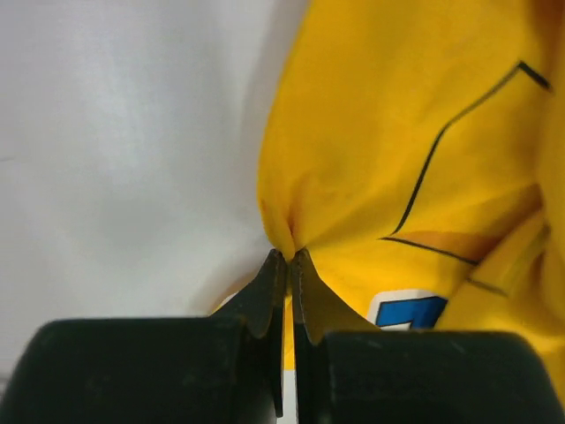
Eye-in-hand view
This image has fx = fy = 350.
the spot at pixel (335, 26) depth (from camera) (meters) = 0.11
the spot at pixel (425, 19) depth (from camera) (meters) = 0.11
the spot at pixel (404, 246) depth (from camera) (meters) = 0.16
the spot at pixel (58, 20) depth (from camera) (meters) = 0.10
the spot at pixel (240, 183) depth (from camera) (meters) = 0.13
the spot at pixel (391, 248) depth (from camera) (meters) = 0.16
